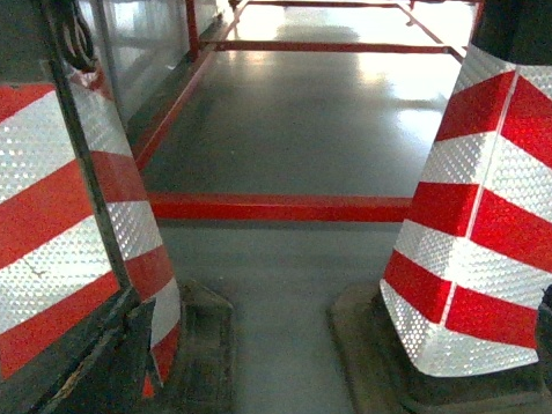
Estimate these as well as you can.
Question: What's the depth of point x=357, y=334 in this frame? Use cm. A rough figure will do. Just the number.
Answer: 79

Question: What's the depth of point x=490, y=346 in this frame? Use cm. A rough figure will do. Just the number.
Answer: 60

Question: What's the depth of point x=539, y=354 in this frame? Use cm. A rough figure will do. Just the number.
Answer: 10

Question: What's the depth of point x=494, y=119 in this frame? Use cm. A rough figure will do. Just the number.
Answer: 49

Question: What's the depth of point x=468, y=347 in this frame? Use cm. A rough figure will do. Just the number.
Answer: 60

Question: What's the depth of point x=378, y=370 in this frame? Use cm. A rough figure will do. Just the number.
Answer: 72

